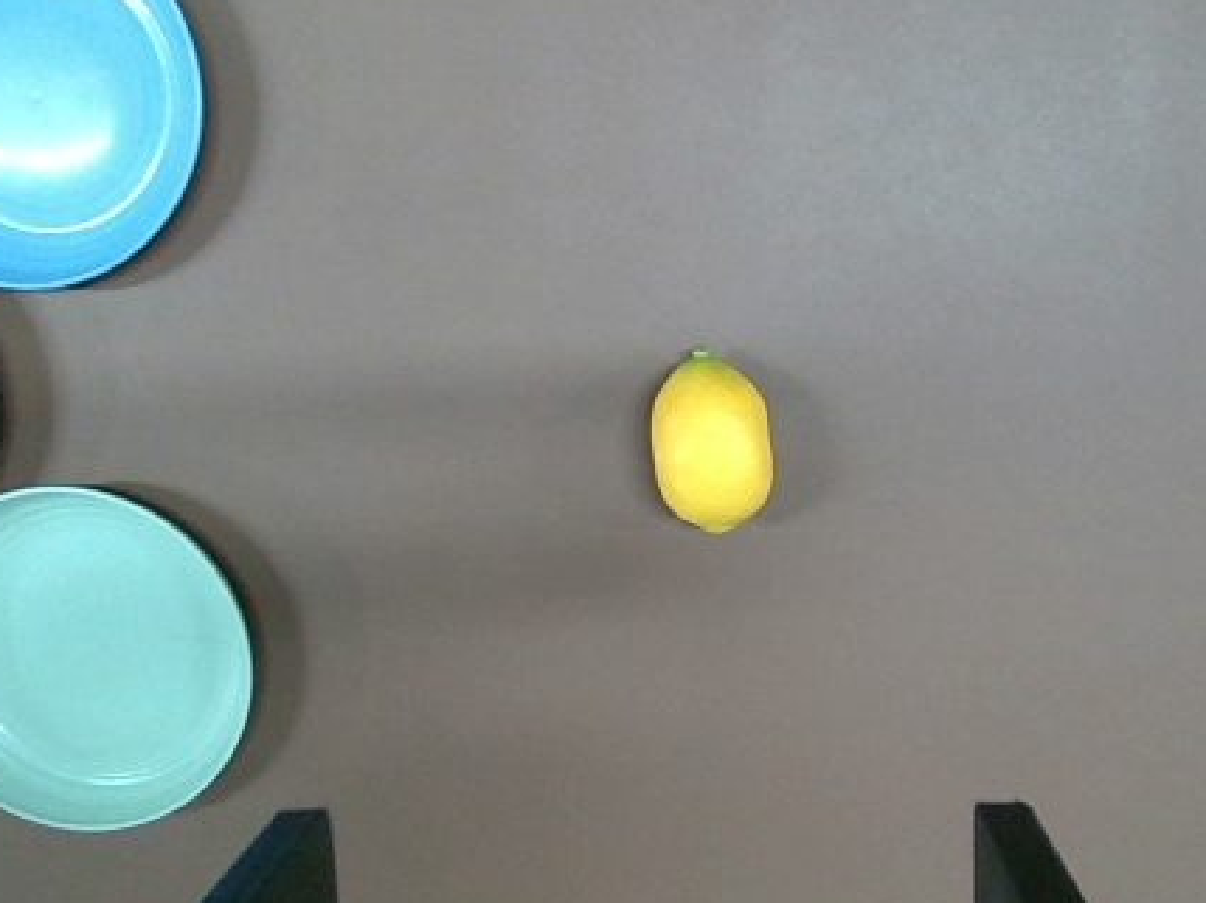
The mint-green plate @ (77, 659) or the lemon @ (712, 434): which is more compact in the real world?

The lemon

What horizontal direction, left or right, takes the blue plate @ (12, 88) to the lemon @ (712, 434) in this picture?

Right

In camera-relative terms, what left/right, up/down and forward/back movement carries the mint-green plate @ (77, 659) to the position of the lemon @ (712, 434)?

35.8cm right, 12.7cm up and 8.1cm back

